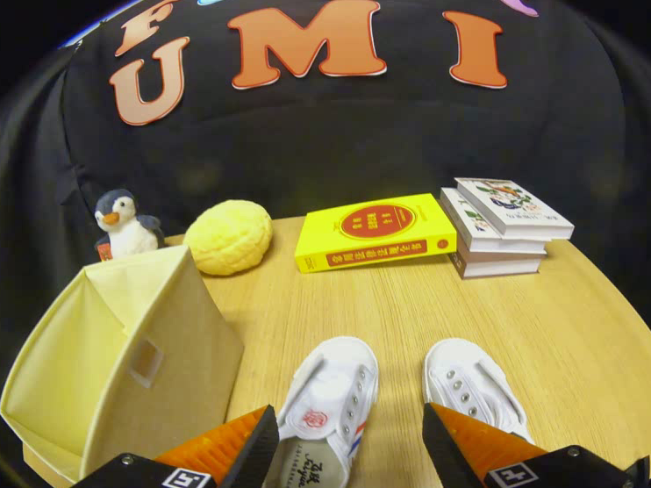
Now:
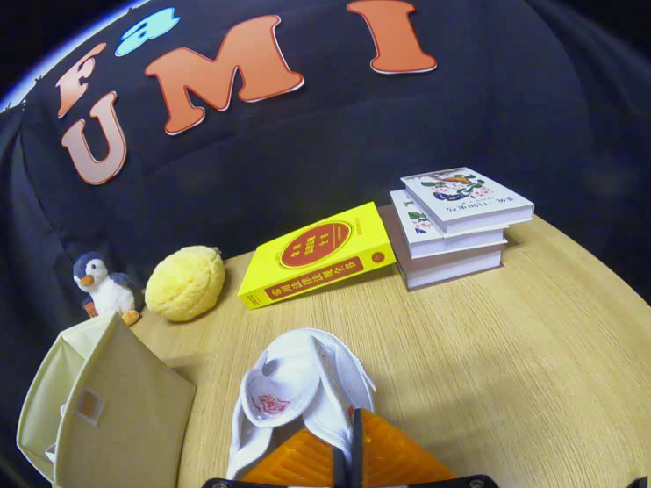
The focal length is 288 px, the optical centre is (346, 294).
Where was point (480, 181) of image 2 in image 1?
[527, 196]
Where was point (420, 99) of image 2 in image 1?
[485, 111]
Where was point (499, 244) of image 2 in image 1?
[540, 254]
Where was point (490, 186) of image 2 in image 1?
[536, 203]
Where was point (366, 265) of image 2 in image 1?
[430, 249]
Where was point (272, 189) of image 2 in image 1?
[325, 162]
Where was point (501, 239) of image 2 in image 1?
[542, 249]
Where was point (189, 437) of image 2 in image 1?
[236, 402]
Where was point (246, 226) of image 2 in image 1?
[288, 194]
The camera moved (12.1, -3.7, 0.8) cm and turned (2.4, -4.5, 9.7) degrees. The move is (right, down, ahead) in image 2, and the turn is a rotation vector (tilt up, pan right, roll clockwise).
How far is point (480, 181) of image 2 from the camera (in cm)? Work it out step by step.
Match in image 1: (527, 196)
Lens distortion: too large to triangulate
Depth by eye ≈ 46.1 cm
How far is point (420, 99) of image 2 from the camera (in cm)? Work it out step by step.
Match in image 1: (485, 111)
Lens distortion: too large to triangulate
Depth by eye ≈ 49.4 cm
